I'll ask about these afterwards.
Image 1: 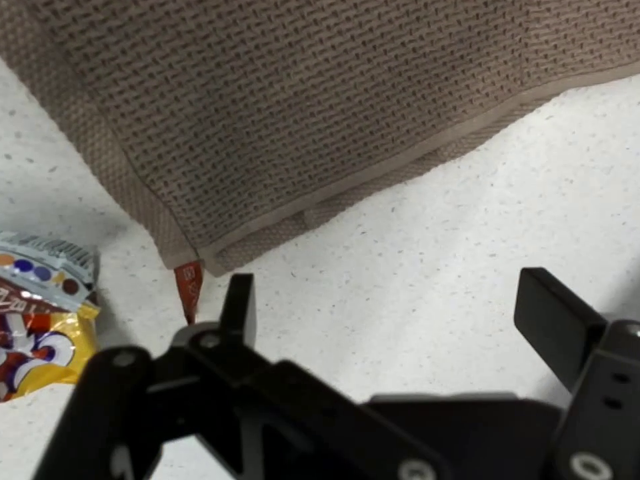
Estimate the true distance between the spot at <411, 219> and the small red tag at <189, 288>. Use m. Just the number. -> 0.129
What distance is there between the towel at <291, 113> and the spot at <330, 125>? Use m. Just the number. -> 0.020
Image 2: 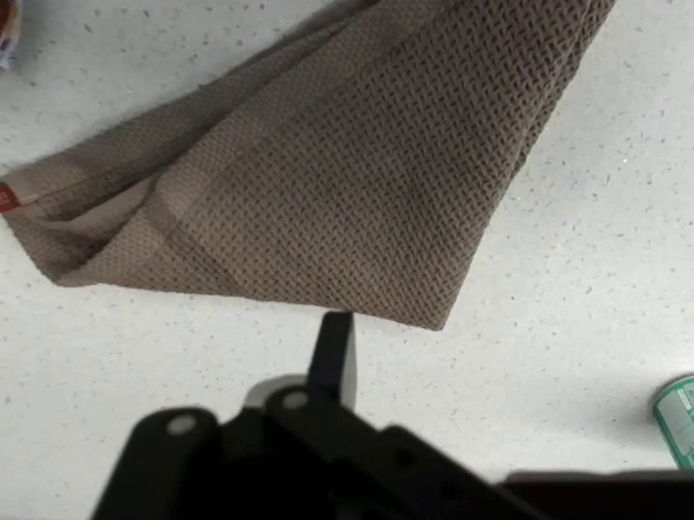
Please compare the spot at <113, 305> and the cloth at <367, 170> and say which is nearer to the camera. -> cloth at <367, 170>
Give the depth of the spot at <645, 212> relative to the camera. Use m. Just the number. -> 0.340
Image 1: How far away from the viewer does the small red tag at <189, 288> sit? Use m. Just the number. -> 0.234
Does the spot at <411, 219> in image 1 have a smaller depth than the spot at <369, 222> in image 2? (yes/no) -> Yes.
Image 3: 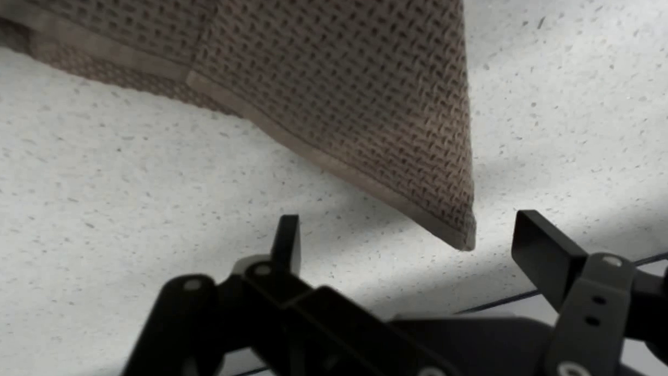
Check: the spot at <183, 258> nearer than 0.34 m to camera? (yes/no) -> Yes.
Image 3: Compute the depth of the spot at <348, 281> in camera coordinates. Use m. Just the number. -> 0.277
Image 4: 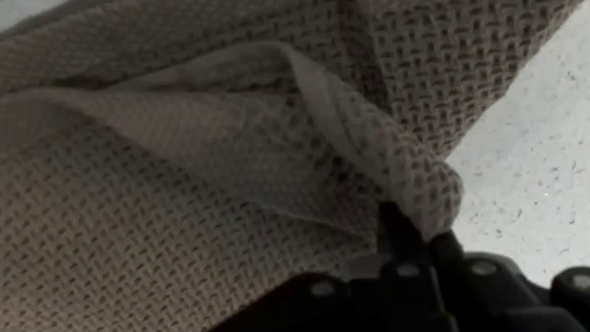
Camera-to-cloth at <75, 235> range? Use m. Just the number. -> 0.202
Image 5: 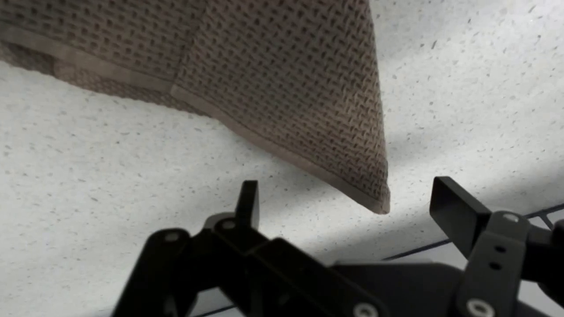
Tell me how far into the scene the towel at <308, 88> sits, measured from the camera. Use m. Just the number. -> 0.142
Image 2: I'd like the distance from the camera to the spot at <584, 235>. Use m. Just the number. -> 0.349
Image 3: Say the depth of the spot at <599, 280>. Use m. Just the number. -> 0.103
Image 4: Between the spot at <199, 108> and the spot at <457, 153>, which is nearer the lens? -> spot at <199, 108>
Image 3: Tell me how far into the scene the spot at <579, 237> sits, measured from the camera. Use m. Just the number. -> 0.269
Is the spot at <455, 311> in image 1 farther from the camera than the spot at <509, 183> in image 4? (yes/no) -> Yes.
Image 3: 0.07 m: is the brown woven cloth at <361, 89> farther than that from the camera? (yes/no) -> Yes.
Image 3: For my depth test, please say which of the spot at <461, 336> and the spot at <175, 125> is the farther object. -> spot at <175, 125>
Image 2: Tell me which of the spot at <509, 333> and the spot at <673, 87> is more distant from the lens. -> spot at <509, 333>
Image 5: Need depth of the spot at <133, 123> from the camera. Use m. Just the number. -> 0.176
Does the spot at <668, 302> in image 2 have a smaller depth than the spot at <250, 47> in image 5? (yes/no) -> No.
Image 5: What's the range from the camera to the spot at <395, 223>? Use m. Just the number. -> 0.292
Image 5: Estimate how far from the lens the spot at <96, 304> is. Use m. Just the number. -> 0.326
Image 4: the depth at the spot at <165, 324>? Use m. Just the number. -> 0.217
